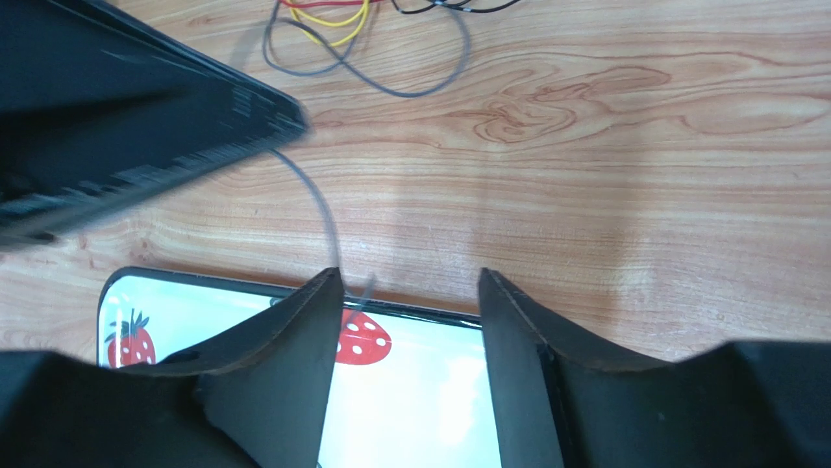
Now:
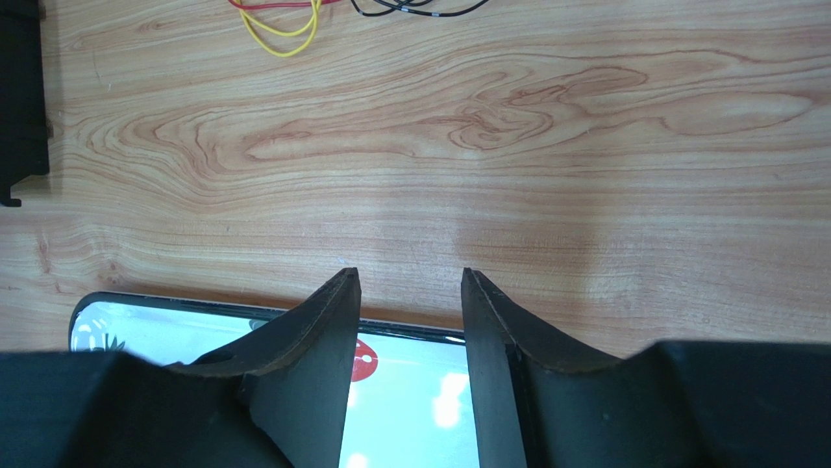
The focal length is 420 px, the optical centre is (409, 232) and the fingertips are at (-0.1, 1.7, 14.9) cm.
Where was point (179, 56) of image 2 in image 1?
[225, 49]
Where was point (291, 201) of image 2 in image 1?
[319, 187]
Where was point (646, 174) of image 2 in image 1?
[665, 170]
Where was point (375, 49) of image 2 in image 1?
[409, 45]
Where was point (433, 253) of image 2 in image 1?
[452, 241]
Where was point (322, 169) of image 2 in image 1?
[350, 157]
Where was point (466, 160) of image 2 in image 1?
[489, 152]
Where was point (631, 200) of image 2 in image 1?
[650, 195]
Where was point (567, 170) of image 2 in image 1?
[587, 164]
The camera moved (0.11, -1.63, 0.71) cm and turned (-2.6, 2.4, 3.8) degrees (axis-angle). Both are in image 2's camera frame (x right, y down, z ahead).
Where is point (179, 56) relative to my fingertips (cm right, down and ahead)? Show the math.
Match in image 1: (225, 49)
Lens distortion: small
Corrected for the turn = (225, 49) rotated by (2.6, -2.4, -3.8) degrees = (187, 36)
Parallax in y = 36 - 56 = -20 px
Pixels from centre = 36 - 232 = -196 px
Depth = (focal length × move down - pixels from centre × move ahead) / parallax = (420 × (-1.63) - (-196) × 0.71) / (-20) = (-684.6 - (-139.16)) / (-20) = -545.44 / (-20) = 27.3 cm
Right of the camera ≈ -15.2 cm
Down from the camera ≈ -11.6 cm
From the fingertips = (right, down, depth) - fingertips = (-15.2, -11.6, 27.3) - (-0.1, 1.7, 14.9) = (-15.1, -13.3, 12.4) cm
If I closed now, would that point be between the fingertips? no
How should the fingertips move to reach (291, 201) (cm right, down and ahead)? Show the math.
Match in image 1: (319, 187)
Lens distortion: small
Corrected for the turn = (319, 187) rotated by (2.6, -2.4, -3.8) degrees = (296, 174)
Parallax in y = 174 - 201 = -27 px
Pixels from centre = 174 - 232 = -58 px
Depth = (focal length × move down - pixels from centre × move ahead) / parallax = (420 × (-1.63) - (-58) × 0.71) / (-27) = (-684.6 - (-41.18)) / (-27) = -643.42 / (-27) = 23.8 cm
Right of the camera = (x - centre x) × depth / focal length = (291 - 409) × 23.8 / 420 = -6.7 cm
Down from the camera = (y - centre y) × depth / focal length = (201 - 232) × 23.8 / 420 = -1.8 cm
From the fingertips = (right, down, depth) - fingertips = (-6.7, -1.8, 23.8) - (-0.1, 1.7, 14.9) = (-6.6, -3.5, 8.9) cm
If I closed now, would that point be between the fingertips? no
